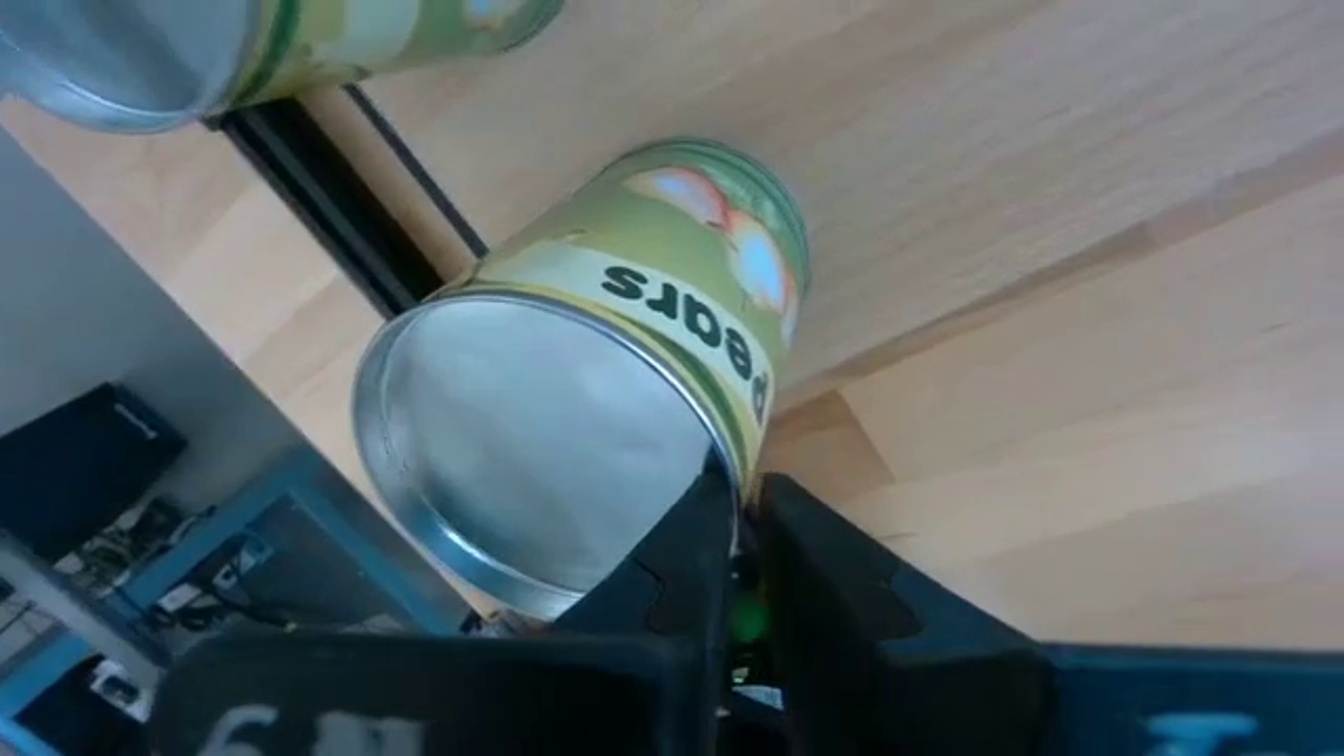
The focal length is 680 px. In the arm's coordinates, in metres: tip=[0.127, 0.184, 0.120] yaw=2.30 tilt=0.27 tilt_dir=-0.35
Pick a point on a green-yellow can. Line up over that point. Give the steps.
Green-yellow can: at (610, 400)
Spot straight below the gripper: (795, 303)
Offset right in the image ≈ -0.024 m
Offset up in the image ≈ 0.012 m (measured parallel to the ground, though from here the point appears below the landing spot)
Image right, in the arm's axes = (cos(yaw), sin(yaw)) = (cos(2.30), sin(2.30)) = (-0.666, 0.746)
Image up, in the arm's axes = (-sin(yaw), cos(yaw)) = (-0.746, -0.666)
Move = offset right × image right + offset up × image up = -0.024 × (-0.666, 0.746) + 0.012 × (-0.746, -0.666) = (0.007, -0.026) m
Goal = tip + move = (0.127, 0.184) + (0.007, -0.026) = (0.134, 0.158) m
Length of the move = √(0.007² + (-0.026)²) = 0.027 m
Lined up before the move (within 0.02 m)? 0.027 ≥ 0.02, so no
